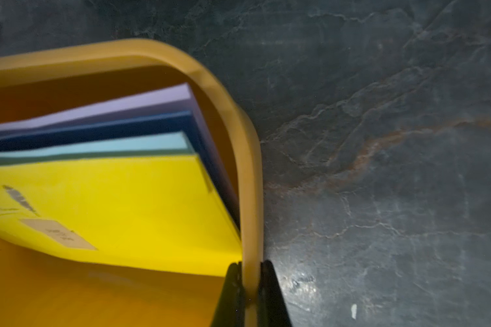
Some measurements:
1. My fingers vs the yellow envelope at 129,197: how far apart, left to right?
That's 53 millimeters left.
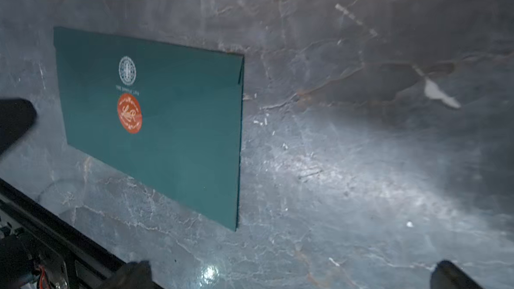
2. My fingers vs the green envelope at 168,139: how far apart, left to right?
That's 92 millimeters left.
